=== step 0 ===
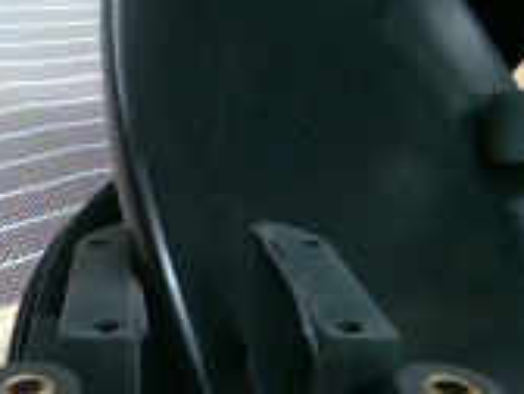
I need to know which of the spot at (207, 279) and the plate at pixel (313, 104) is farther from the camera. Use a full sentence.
In terms of distance to the camera, between the spot at (207, 279) and the plate at pixel (313, 104) the larger belongs to the plate at pixel (313, 104).
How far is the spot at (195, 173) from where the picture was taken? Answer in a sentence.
The distance between the camera and the spot at (195, 173) comes out to 12.6 centimeters.
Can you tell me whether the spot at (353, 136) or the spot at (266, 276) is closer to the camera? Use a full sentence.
In the depth comparison of the spot at (353, 136) and the spot at (266, 276), the closer one is the spot at (266, 276).
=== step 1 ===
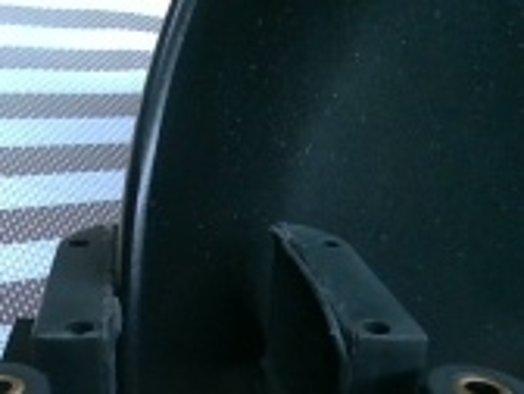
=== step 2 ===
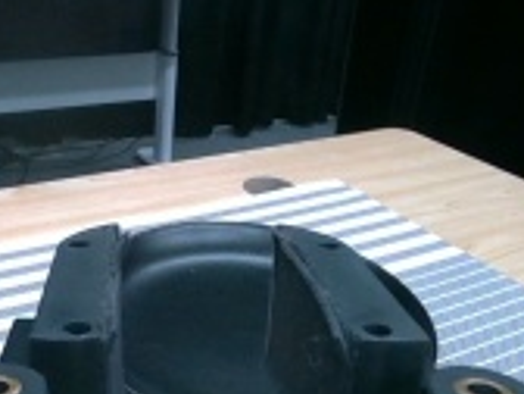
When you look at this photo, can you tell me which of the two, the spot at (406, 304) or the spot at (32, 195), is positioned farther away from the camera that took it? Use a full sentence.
Measured from the camera, the farther of the spot at (406, 304) and the spot at (32, 195) is the spot at (32, 195).
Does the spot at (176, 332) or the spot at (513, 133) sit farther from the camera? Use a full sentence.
Between the spot at (176, 332) and the spot at (513, 133), the object deeper in the scene is the spot at (513, 133).
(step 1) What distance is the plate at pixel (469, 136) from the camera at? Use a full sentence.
The plate at pixel (469, 136) is at a depth of 16.5 centimeters.
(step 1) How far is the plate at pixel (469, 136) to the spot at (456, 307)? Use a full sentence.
The distance from the plate at pixel (469, 136) to the spot at (456, 307) is 4.0 centimeters.
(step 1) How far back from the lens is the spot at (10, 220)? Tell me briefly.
The spot at (10, 220) sits 16.7 centimeters from the camera.
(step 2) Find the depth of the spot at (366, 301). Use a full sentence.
As far as I can tell, the spot at (366, 301) is 8.5 centimeters from the camera.
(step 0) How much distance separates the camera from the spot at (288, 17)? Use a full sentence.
From where the picture was taken, the spot at (288, 17) is about 18.9 centimeters away.
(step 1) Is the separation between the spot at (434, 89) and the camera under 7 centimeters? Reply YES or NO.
NO.
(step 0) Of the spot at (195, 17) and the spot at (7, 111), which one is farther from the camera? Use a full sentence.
Ranking the spot at (7, 111) and the spot at (195, 17) by depth, the farther comes out as the spot at (7, 111).
